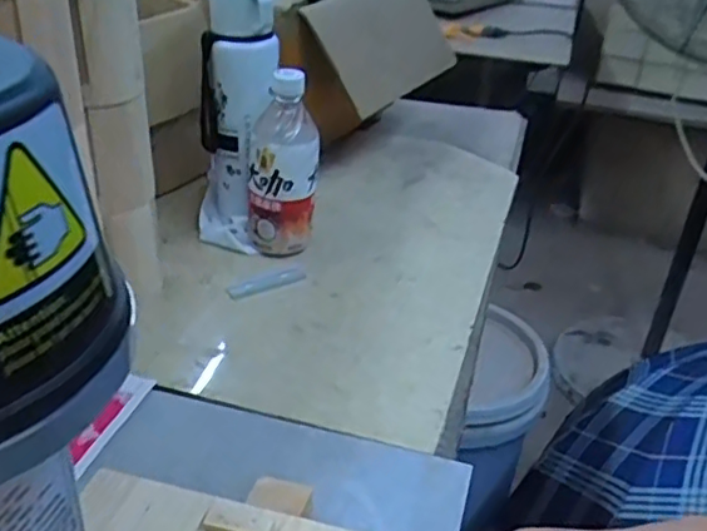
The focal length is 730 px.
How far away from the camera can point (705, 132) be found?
2.094m

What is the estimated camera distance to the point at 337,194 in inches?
34.53

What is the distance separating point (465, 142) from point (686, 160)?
1.864 ft

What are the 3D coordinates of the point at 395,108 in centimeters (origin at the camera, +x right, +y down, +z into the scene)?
(6.5, -24.5, 113.7)

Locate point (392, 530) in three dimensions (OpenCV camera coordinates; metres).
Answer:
(0.027, 0.178, 0.492)

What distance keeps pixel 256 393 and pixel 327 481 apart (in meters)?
0.103

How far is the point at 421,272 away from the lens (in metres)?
0.746

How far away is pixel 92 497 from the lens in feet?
1.496

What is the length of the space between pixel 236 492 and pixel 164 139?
0.483m

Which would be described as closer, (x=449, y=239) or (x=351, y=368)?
(x=351, y=368)

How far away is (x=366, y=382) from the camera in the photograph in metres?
0.599

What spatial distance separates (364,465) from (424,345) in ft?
0.493

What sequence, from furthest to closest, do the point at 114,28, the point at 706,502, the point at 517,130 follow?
1. the point at 517,130
2. the point at 706,502
3. the point at 114,28

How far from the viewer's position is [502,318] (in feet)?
3.969

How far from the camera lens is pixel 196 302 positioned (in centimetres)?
69.0

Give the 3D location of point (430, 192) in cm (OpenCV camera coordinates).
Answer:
(9.7, -9.2, 92.1)

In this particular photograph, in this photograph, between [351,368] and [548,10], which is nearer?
[351,368]

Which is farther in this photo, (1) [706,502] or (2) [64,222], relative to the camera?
(1) [706,502]

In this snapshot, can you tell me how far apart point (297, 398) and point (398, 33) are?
2.140 feet

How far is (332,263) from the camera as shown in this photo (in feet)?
2.465

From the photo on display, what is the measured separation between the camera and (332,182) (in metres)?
0.901

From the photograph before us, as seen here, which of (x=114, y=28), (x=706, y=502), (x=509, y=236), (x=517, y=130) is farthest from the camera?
(x=509, y=236)

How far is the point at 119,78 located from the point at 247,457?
0.315m
